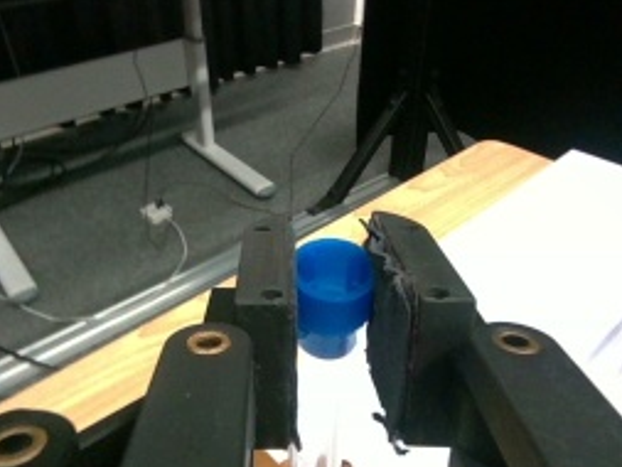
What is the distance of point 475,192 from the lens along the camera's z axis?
1.844 feet

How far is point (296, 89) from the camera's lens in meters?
2.354

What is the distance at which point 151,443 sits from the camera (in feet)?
0.170

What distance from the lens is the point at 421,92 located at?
4.947ft

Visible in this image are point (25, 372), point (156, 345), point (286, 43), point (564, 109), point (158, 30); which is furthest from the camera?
point (286, 43)

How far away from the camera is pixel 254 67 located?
241.1 cm

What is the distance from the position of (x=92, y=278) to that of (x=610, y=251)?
3.948ft

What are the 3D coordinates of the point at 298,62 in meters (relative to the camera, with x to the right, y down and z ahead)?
(-0.064, -0.830, 2.609)

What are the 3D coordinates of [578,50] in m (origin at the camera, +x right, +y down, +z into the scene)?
(0.546, -0.375, 1.126)

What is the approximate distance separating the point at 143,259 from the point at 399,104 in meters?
0.832

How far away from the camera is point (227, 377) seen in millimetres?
62

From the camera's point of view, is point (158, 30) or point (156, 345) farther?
point (158, 30)

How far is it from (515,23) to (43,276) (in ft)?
4.245

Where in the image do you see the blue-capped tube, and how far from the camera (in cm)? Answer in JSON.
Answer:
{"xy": [333, 293], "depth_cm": 9.4}

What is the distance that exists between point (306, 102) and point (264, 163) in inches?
21.28

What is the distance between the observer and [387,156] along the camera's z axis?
1799mm

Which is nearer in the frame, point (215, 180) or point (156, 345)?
point (156, 345)

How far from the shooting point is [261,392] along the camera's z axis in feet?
0.253
